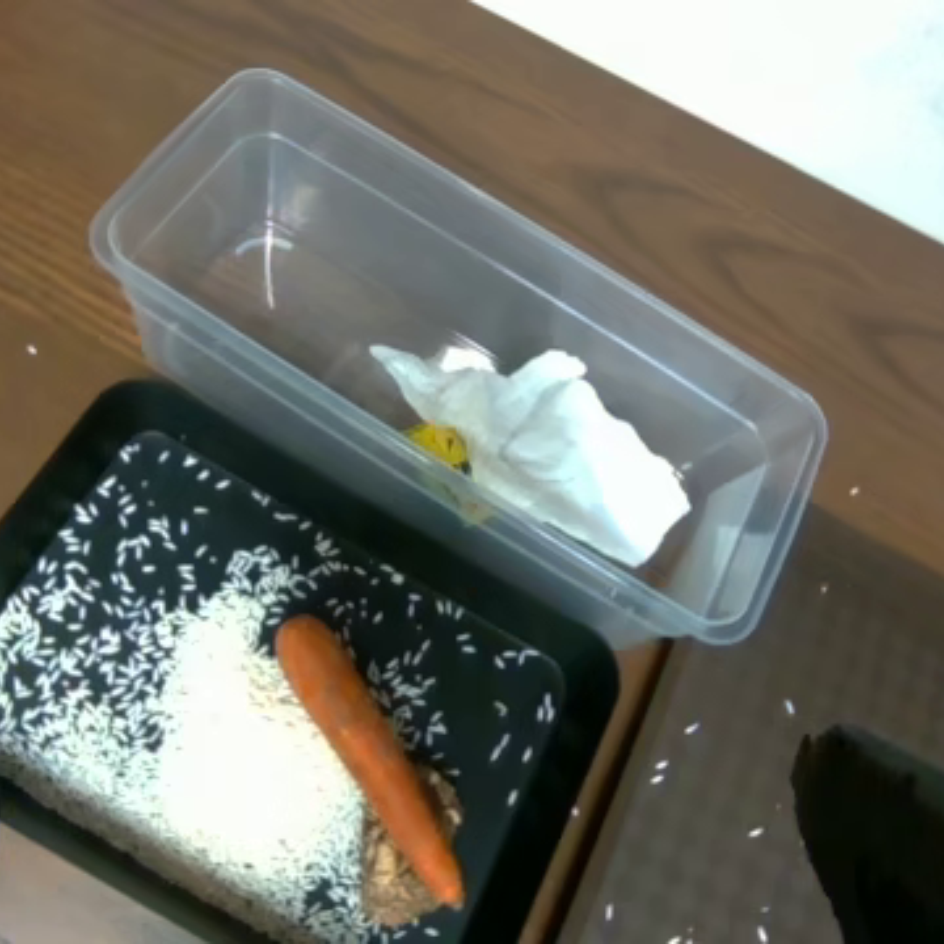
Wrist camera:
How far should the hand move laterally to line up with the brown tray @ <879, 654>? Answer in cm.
26 right

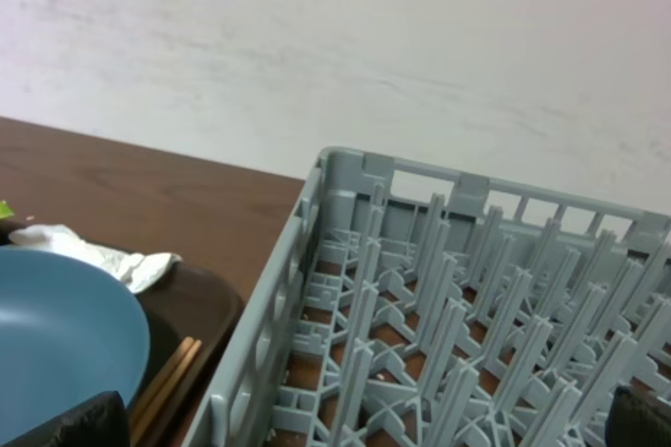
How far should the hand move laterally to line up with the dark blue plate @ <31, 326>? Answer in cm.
22 left

